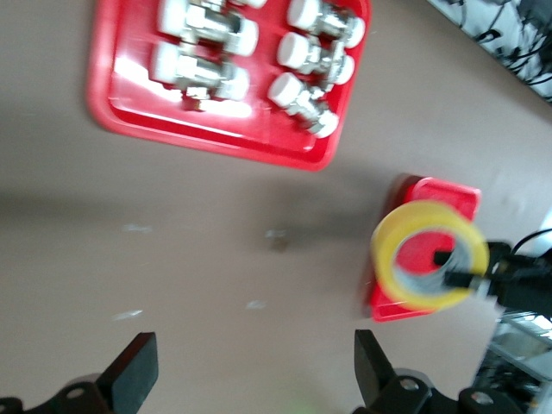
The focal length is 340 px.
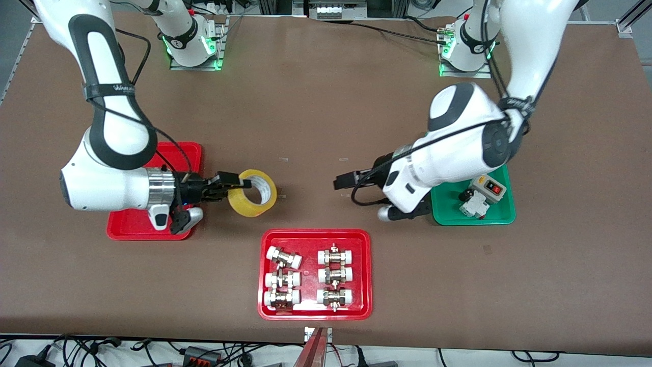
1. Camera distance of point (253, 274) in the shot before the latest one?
551 mm
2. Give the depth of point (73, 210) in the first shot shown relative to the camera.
387 mm
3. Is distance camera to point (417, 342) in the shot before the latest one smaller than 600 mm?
no
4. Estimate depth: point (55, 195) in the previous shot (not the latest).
372 mm
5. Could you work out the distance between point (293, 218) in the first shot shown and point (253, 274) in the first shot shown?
114 mm
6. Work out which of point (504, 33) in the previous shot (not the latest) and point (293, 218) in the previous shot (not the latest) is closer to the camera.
point (293, 218) in the previous shot (not the latest)
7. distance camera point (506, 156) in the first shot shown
861 mm
